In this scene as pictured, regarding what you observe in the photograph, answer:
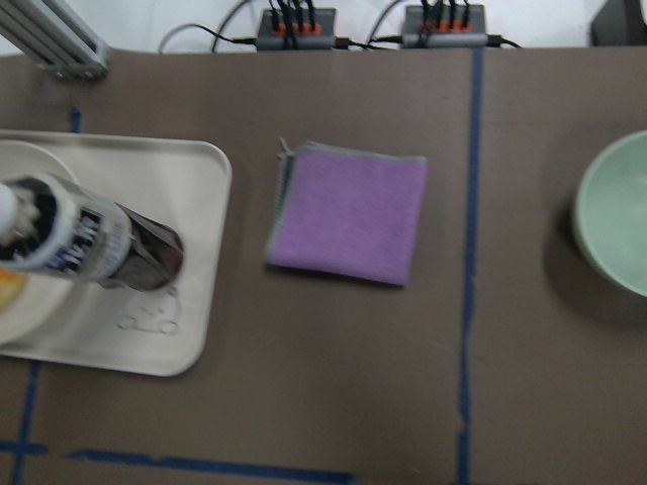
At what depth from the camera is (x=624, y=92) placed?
0.43 meters

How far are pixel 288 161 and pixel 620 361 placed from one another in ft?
1.10

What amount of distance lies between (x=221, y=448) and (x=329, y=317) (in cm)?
14.6

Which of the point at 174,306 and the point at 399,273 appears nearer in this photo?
the point at 399,273

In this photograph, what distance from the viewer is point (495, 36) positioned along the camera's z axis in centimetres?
52.8

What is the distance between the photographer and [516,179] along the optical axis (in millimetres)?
424

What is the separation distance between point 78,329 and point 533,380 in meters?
0.41

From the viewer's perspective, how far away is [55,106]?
48.5 centimetres

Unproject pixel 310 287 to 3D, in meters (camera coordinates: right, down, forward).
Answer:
(-0.013, 0.042, 0.425)

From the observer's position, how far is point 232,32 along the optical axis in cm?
59.2

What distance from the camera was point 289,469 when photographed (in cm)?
39.9

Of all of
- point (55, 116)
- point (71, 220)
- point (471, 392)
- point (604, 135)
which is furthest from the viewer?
point (55, 116)

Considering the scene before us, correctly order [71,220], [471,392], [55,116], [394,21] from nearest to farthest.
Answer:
[71,220], [471,392], [55,116], [394,21]

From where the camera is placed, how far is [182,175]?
1.493 ft

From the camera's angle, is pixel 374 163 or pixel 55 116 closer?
pixel 374 163

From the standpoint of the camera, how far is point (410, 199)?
41.1cm

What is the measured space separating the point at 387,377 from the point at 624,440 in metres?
0.20

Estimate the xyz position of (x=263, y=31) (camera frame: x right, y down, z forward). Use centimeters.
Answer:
(-7.3, -24.9, 55.7)

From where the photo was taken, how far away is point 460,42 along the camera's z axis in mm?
523

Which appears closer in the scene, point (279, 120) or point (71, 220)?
point (71, 220)

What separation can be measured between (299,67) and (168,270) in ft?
0.77

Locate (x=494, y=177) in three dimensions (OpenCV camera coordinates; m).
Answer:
(0.155, -0.058, 0.426)

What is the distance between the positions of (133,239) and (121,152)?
16.7 cm
